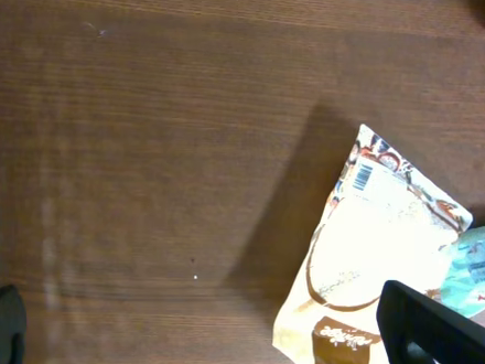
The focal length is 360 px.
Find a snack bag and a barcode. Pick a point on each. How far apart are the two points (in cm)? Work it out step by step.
Snack bag: pixel (392, 224), depth ≈ 31.7 cm
Barcode: pixel (365, 169), depth ≈ 32.0 cm
Gap in the image plane ≈ 5.4 cm
Depth gap = 32.0 − 31.7 = 0.3 cm
Straight-line distance = √(gap in the image plane² + depth gap²) = √(5.4² + 0.3²) = 5.4 cm
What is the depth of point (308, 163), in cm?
34.6
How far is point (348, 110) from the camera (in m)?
0.348
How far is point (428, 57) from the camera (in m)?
0.353
